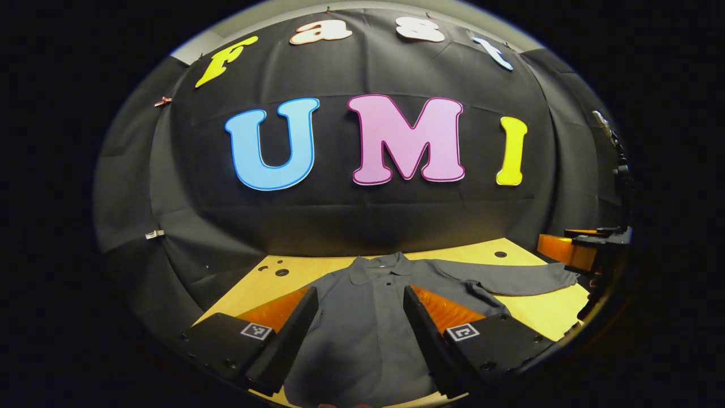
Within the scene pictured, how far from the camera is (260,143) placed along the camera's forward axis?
46.5cm

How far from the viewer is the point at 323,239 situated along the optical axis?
633 millimetres

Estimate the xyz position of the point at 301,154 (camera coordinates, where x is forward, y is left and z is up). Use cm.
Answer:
(48.6, 17.7, 17.6)

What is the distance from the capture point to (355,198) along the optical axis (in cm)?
54.6

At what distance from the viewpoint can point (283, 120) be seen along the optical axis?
1.455ft

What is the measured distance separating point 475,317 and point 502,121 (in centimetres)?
67.0

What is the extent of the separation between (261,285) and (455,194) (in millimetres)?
724

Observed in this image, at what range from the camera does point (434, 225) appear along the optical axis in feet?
1.942

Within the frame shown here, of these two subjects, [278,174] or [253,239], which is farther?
[253,239]

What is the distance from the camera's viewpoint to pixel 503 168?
46.6cm

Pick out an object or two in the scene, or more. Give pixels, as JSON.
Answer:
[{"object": "wooden desk", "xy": [532, 314]}]

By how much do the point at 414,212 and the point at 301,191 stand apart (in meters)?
0.366

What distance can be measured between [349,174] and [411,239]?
1.094 ft

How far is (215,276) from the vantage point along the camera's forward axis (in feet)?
1.861

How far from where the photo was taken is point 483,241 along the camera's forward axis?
0.625 metres

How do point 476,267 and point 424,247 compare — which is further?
point 424,247

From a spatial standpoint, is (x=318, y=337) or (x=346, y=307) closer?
(x=318, y=337)

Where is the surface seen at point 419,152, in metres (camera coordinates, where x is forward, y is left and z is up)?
(0.477, -0.164, 0.180)
